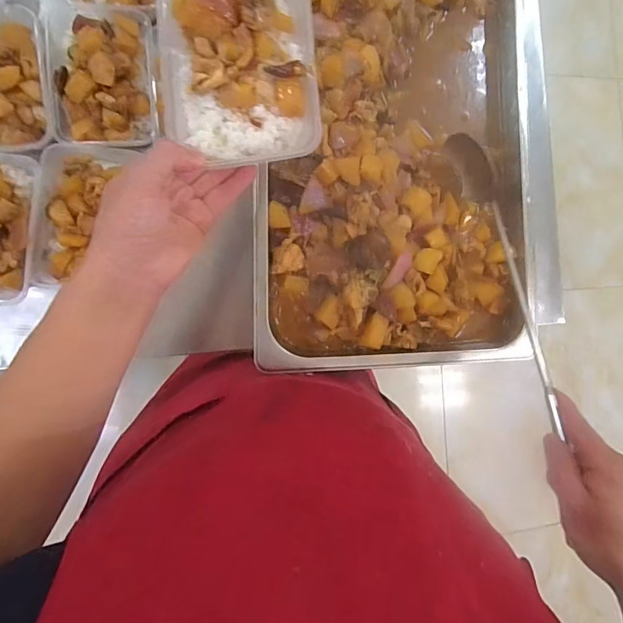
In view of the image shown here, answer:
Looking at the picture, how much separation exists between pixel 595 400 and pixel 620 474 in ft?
4.549

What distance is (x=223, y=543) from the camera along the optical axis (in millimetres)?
249

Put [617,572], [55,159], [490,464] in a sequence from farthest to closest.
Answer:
[490,464]
[55,159]
[617,572]

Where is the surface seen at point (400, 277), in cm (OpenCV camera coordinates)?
(9.9, -3.9, 47.0)

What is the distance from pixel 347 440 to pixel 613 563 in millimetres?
206

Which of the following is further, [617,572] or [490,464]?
[490,464]

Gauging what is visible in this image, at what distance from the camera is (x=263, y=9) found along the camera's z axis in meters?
0.308

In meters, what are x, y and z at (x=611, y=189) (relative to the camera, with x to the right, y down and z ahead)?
(1.122, -0.454, 1.469)

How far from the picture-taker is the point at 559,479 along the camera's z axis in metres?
0.350

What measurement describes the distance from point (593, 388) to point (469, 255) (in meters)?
1.250

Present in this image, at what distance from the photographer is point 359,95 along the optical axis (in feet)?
1.528

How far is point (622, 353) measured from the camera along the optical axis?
145.3 centimetres

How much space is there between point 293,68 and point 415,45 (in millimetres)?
274

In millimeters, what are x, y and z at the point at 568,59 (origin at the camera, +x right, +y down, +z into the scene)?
(1014, -997, 1522)

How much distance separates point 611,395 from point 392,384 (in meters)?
0.767

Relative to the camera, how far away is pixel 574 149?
1.469 meters

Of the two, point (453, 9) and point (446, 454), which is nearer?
point (453, 9)

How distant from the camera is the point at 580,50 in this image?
59.15 inches

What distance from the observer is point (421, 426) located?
1438 mm

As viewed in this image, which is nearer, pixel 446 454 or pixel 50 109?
pixel 50 109

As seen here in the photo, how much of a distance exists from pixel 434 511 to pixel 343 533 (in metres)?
0.074

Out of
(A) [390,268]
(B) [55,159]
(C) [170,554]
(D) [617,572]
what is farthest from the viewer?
(B) [55,159]

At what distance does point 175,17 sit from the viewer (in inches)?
12.80
